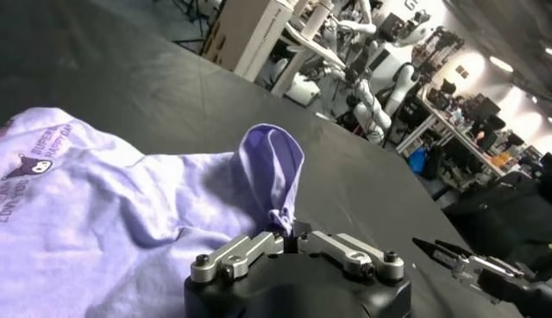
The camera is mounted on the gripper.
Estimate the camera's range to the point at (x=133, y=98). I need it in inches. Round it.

Maybe 14 inches.

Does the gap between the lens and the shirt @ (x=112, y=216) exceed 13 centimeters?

Yes

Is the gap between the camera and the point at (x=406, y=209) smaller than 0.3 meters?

No

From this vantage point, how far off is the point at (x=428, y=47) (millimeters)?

Estimated at 2553 millimeters.

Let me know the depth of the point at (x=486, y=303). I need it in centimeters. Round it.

Roughly 52 centimeters from the viewpoint.

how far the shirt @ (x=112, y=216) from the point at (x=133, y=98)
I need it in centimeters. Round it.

roughly 19 centimeters

